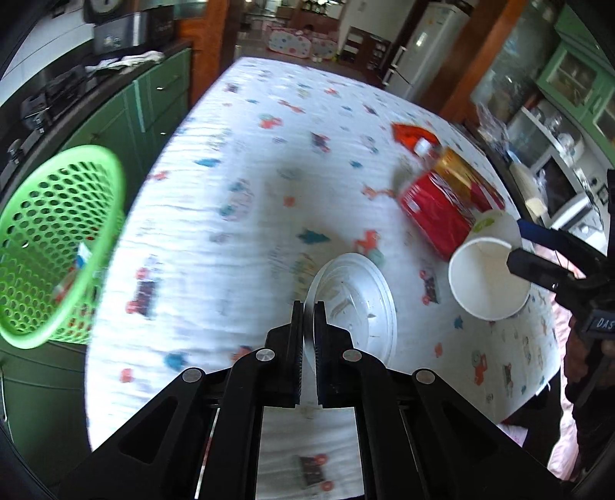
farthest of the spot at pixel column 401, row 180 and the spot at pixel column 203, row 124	spot at pixel column 401, row 180
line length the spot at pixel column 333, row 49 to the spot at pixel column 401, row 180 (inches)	161.7
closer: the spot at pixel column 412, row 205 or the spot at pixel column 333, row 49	spot at pixel column 412, row 205
